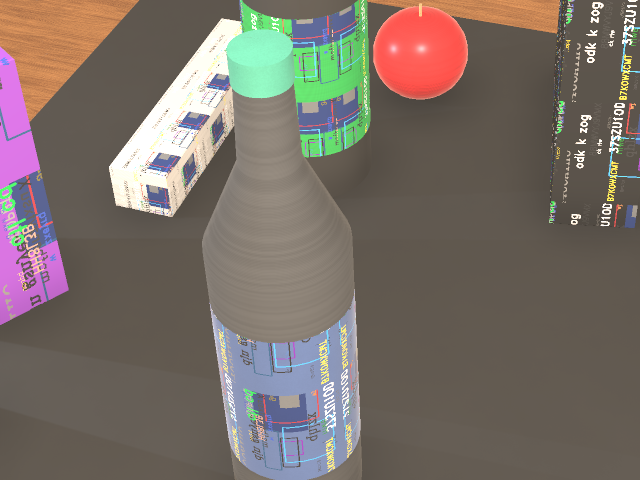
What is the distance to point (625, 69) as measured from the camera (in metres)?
0.870

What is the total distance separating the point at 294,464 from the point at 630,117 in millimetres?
334

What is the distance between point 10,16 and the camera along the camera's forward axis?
2824 millimetres

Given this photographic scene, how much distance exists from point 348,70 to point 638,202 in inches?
9.14

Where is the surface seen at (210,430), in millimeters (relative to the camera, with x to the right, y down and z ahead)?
(-67, 117, 836)

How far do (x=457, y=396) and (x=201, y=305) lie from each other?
18.9 cm

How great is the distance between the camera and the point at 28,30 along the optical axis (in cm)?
278.0

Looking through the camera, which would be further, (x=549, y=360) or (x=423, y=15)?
(x=423, y=15)

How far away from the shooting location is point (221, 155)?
3.418 ft

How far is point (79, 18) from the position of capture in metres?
2.806

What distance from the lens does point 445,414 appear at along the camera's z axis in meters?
0.837

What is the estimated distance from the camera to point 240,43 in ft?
2.008

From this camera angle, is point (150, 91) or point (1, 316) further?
point (150, 91)

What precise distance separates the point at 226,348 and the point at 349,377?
71mm

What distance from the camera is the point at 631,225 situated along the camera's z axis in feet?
3.132

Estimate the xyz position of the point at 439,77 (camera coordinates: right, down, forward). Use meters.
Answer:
(0.092, -0.125, 1.046)

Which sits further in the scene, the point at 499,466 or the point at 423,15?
the point at 423,15
